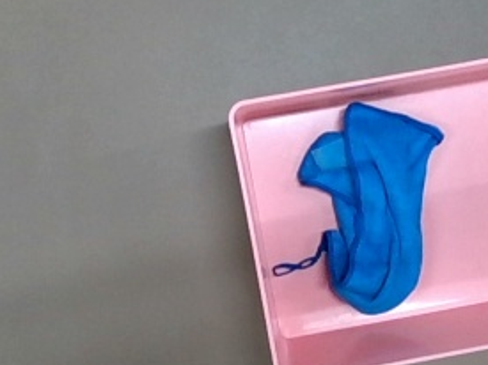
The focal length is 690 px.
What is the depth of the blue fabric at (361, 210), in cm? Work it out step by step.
Real span: about 17.5 cm
Endpoints: (342, 296), (385, 111)
Span in the image = sqrt((385 - 342)^2 + (296 - 111)^2) = 190 px
Depth = focal length * real span / span in the image = 690 * 17.5 / 190 = 63.6 cm
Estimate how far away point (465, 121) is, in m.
0.656
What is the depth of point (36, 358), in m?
0.667
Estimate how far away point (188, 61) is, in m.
0.647
